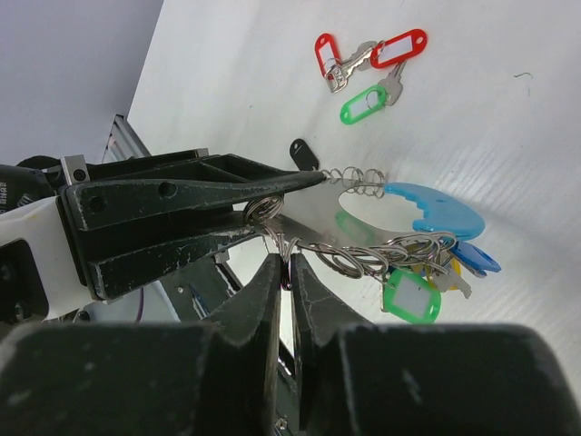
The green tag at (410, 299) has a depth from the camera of one hundred fifty-three millimetres.
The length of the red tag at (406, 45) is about forty-eight millimetres.
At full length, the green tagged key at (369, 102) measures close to forty-six millimetres.
